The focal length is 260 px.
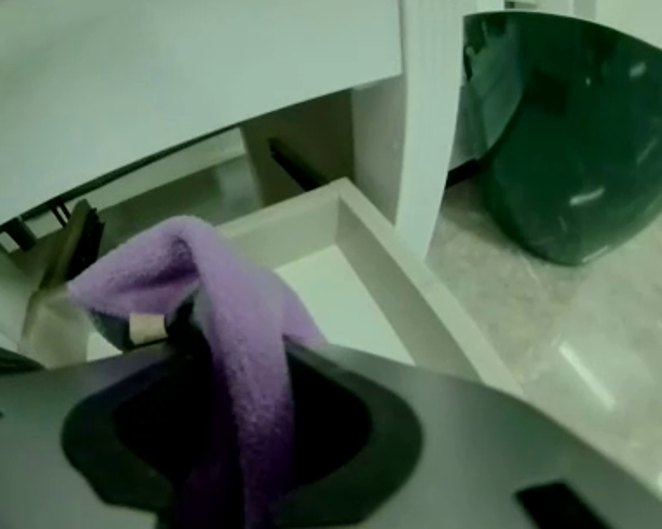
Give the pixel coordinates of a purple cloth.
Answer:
(223, 327)

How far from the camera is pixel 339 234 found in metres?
0.202

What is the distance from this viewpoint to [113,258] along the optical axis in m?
0.084

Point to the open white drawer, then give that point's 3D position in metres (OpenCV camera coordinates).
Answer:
[396, 268], at (0.036, 0.003, 0.151)

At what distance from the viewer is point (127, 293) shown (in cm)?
8.9

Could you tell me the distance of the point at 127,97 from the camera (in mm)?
56

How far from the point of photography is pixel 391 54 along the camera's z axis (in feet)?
0.327

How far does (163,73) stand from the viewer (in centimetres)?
5.8

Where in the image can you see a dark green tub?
(585, 158)

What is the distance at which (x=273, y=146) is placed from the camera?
307mm

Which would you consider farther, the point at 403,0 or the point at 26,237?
the point at 26,237

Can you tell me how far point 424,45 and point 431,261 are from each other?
790 millimetres

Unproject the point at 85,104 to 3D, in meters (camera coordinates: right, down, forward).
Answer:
(-0.078, -0.050, 0.049)

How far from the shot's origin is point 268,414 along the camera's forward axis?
88 mm

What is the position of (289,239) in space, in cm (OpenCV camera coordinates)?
(-2.9, -1.8, 18.8)

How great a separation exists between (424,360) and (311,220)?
0.114 m

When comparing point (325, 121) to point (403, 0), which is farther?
point (325, 121)

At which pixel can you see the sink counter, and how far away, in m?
(127, 18), 0.039 m

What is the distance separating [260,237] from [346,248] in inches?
2.61

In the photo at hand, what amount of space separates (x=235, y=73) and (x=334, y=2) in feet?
0.163

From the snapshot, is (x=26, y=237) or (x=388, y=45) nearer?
(x=388, y=45)
